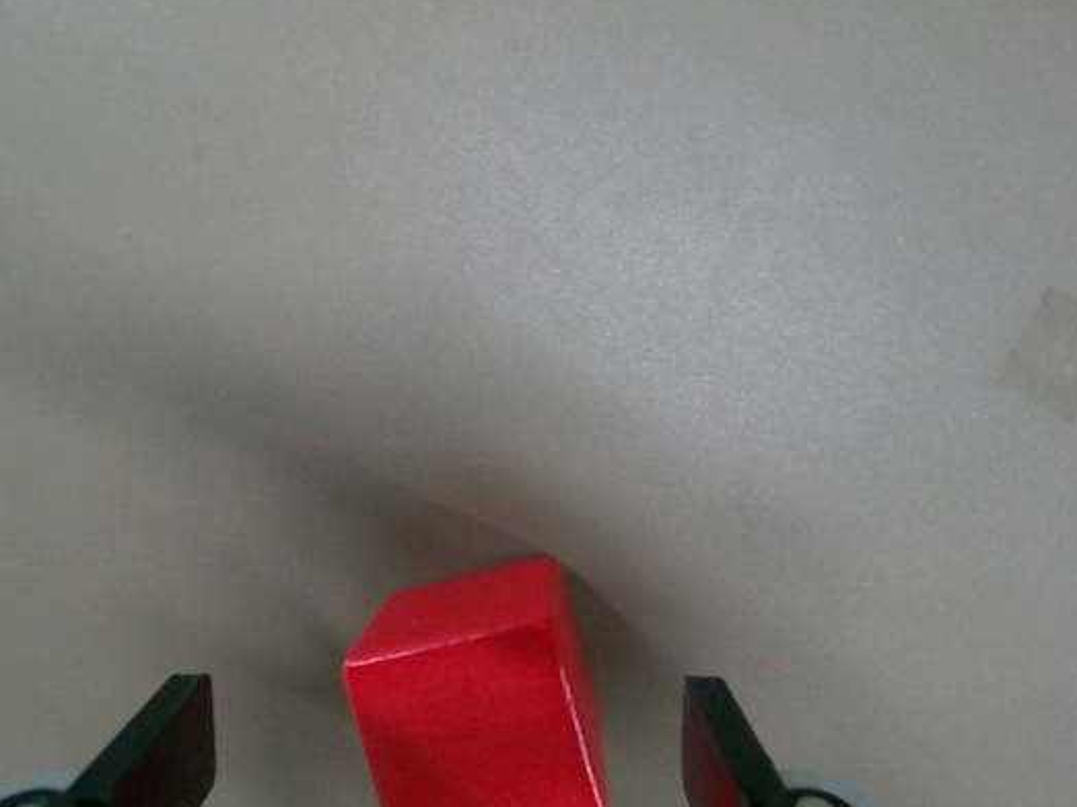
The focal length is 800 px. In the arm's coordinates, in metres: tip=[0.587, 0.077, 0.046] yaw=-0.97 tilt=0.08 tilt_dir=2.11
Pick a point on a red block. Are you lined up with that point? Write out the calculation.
Red block: pixel (468, 678)
Spot straight below the gripper: (455, 679)
Error right in the picture ≈ 0.002 m
Error up in the picture ≈ 0.000 m
Picture right, in the arm's axes = (cos(yaw), sin(yaw)) = (cos(-0.97), sin(-0.97)) = (0.565, -0.825)
Picture up, in the arm's axes = (-sin(yaw), cos(yaw)) = (0.825, 0.565)
Move = error right × picture right + error up × picture up = 0.002 × (0.565, -0.825) + 0.000 × (0.825, 0.565) = (0.001, -0.002) m
Goal = tip + move = (0.587, 0.077) + (0.001, -0.002) = (0.588, 0.075) m
Length of the move = √(0.001² + (-0.002)²) = 0.002 m
Lined up (within 0.02 m)? 0.002 < 0.02, so yes
